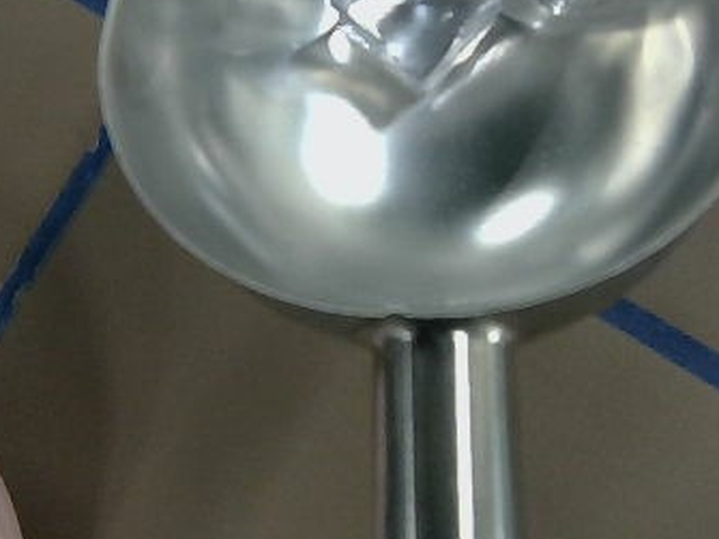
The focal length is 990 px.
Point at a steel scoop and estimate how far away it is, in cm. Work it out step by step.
Location: (468, 213)
Endpoints: (101, 55), (668, 246)
Apparent size = √((668 − 101)² + (246 − 55)²) = 598 px
Actual size ≈ 8.7 cm
Depth = focal length × actual size ÷ apparent size = 990 × 8.7 ÷ 598 = 14.4 cm
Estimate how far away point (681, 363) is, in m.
0.309
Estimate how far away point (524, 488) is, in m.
0.313
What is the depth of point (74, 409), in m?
0.342
